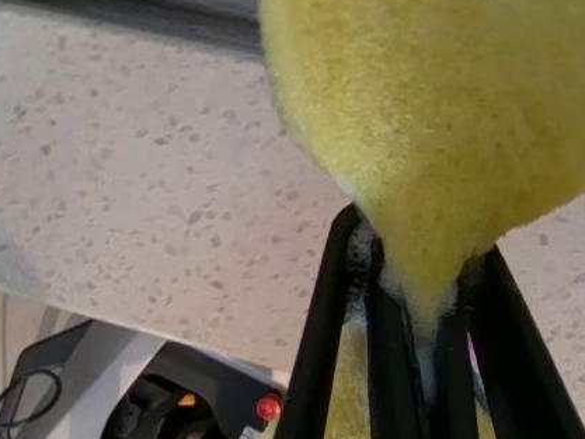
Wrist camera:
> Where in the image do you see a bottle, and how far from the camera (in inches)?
not visible
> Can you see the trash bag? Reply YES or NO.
NO
> Can the camera see the sponge right now? Reply YES or NO.
YES
